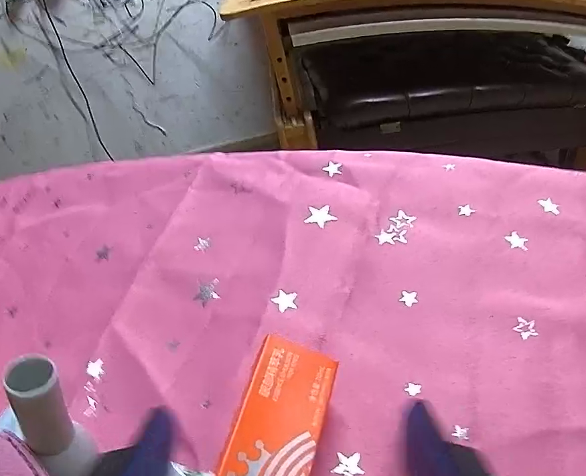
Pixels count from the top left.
Need depth of the spot at pixel (327, 1) from the camera.
[1] 48.2 inches [2] 8.4 inches [3] 15.1 inches [4] 27.0 inches
4
Estimate the camera's range to the spot at pixel (522, 369).
[1] 4.9 inches [2] 8.0 inches
1
camera to the spot at pixel (124, 169) longer than camera to the spot at pixel (175, 122)?
[1] No [2] Yes
1
Depth to the spot at pixel (582, 155), please.
[1] 42.9 inches [2] 26.6 inches [3] 16.4 inches
1
How far does the camera sit from the spot at pixel (240, 306)?
[1] 10.3 inches [2] 16.0 inches [3] 25.1 inches [4] 6.6 inches
4
What's the depth of the spot at pixel (76, 61) in this frame?
[1] 27.0 inches [2] 51.2 inches [3] 14.2 inches [4] 7.5 inches
2
Measure how far the spot at pixel (124, 169) and the spot at pixel (582, 155) are from each other.
[1] 53.6 inches [2] 116.6 inches [3] 24.6 inches [4] 253.6 inches
1
